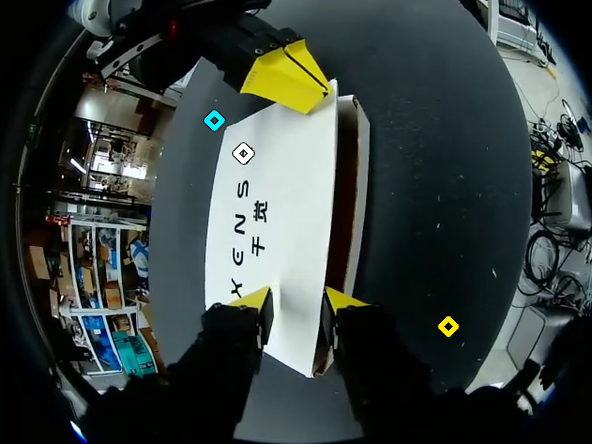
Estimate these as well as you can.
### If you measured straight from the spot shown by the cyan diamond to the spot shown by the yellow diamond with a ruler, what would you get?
0.380 m

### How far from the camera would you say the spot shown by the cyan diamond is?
0.269 m

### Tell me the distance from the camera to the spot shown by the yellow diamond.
0.095 m

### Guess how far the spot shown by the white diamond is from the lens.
0.146 m

